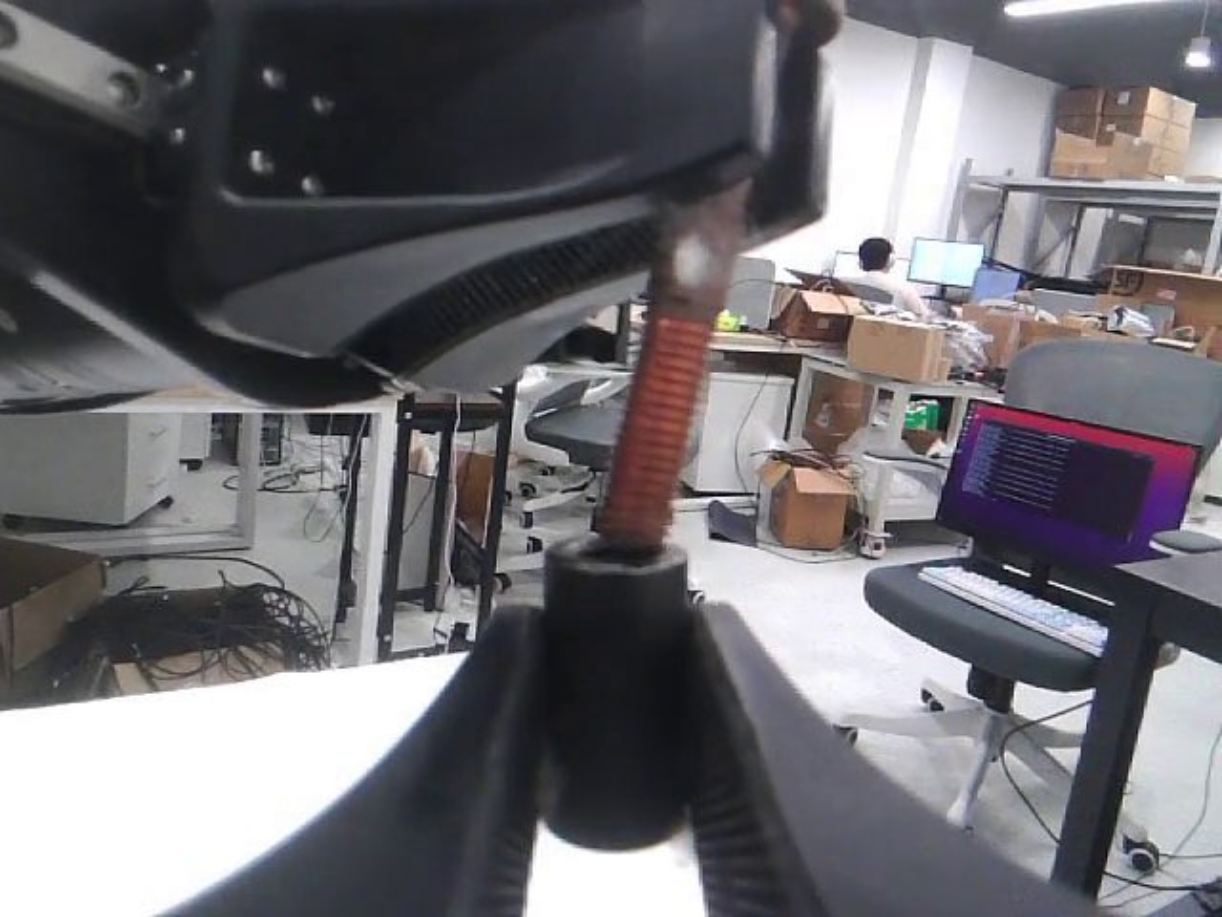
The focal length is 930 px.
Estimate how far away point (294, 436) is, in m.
3.692
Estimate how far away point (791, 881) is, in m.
0.065
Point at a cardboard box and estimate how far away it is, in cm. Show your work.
Pixel: (816, 316)
Edges: (820, 293), (820, 341)
Apparent size = 341 − 293 = 48 px
True size ≈ 19.0 cm
Depth = focal length × true size ÷ apparent size = 930 × 19.0 ÷ 48 = 368.1 cm
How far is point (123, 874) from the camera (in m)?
0.491
